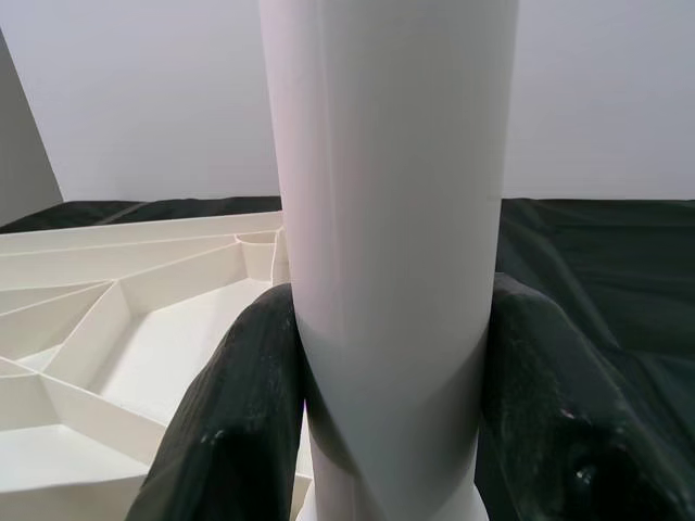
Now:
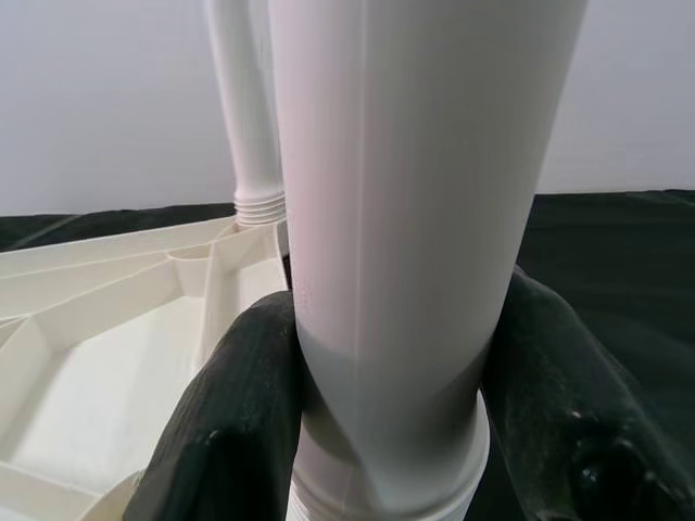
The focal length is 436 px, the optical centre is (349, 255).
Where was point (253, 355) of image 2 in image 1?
on the gripper
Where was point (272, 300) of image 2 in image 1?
on the gripper
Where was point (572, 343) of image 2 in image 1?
on the gripper
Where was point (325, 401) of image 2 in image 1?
on the gripper
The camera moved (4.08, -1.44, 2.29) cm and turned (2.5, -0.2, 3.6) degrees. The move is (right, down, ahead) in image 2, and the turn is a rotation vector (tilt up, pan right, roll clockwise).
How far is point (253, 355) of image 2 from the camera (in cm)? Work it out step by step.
Match in image 1: it moves with the camera, so can't triangulate
Depth ≈ 6.4 cm
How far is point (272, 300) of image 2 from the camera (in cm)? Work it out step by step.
Match in image 1: it moves with the camera, so can't triangulate
Depth ≈ 7.8 cm
